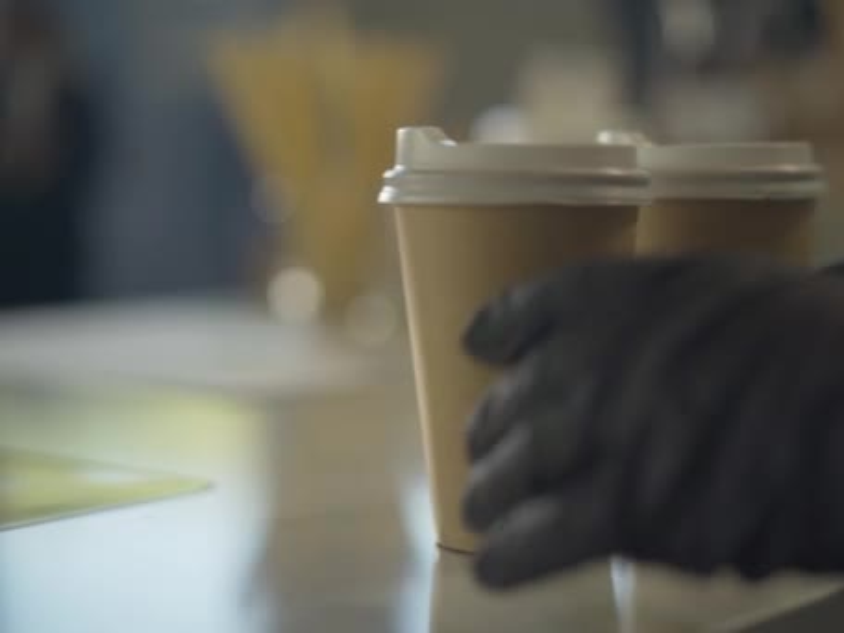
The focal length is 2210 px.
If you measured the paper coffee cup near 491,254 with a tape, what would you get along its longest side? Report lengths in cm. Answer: 13.8 centimeters
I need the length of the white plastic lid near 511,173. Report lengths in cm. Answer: 8.8 centimeters
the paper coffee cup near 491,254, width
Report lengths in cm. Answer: 8.5 centimeters
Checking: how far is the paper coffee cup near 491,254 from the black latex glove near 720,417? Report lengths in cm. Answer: 12.2 centimeters
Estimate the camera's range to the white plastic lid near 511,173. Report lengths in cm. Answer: 73.5 centimeters
